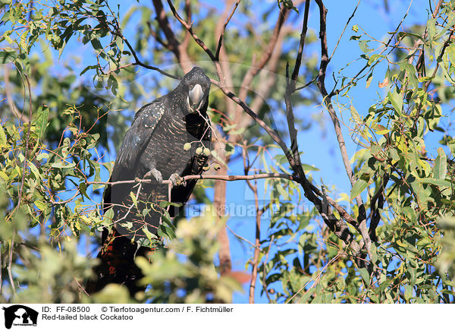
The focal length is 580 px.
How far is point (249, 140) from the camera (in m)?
1.55
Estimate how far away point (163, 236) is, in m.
1.20
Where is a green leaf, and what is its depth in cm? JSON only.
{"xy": [42, 120], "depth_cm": 128.5}
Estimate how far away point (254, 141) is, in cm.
154.1
